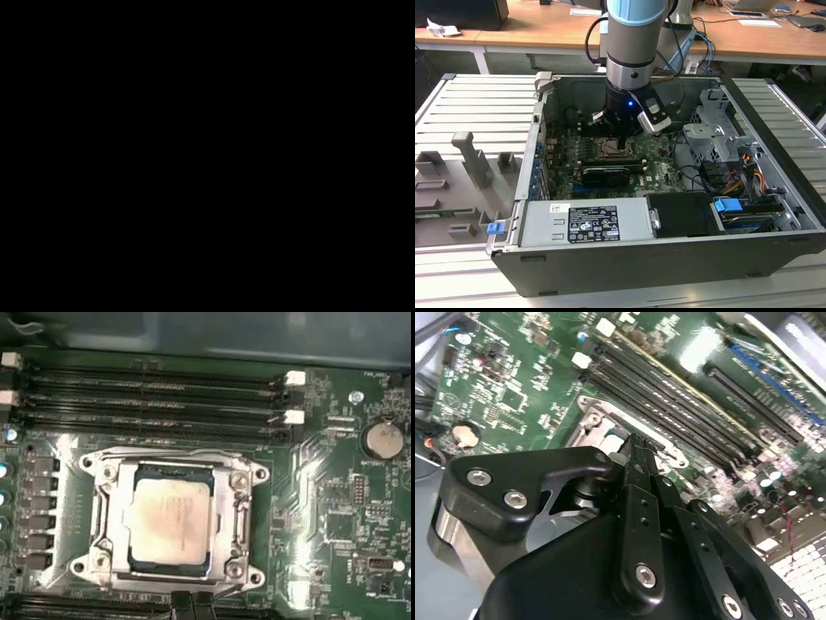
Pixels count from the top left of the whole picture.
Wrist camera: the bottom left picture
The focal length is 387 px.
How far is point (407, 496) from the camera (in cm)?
21.0
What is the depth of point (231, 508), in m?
0.202
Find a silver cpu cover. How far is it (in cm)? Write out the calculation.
Position in the image: (236, 515)
Opposite edges: (92, 517), (250, 524)
Size in pixels = √((250 - 92)² + (524 - 517)²) = 158 px
True size ≈ 8.3 cm
Distance from the camera = focal length × true size / size in pixels = 387 × 8.3 / 158 = 20.3 cm
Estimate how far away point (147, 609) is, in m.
0.200
